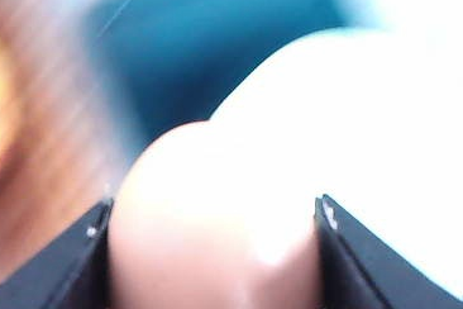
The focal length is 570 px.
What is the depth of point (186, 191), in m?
0.106
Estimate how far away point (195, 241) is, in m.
0.102
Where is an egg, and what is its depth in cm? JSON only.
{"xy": [213, 247], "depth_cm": 10.2}
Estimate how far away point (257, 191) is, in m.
0.108
